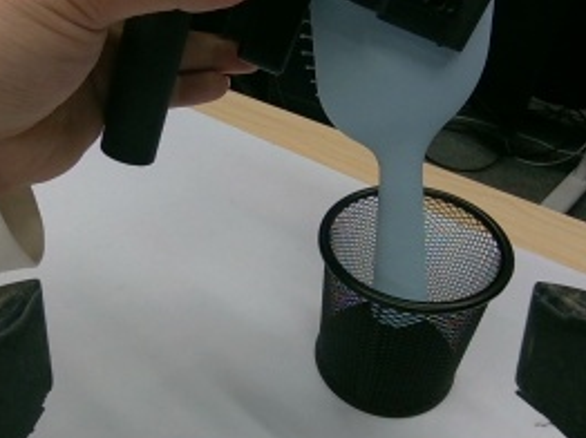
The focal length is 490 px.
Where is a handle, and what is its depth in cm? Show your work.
Location: (155, 32)
Edges: (112, 77), (170, 91)
Size in the image = √((170 − 112)² + (91 − 77)²) = 60 px
Actual size ≈ 2.3 cm
Depth = focal length × actual size / size in the image = 490 × 2.3 / 60 = 18.8 cm
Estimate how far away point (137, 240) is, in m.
0.40
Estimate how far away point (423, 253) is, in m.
0.23
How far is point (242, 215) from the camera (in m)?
0.41
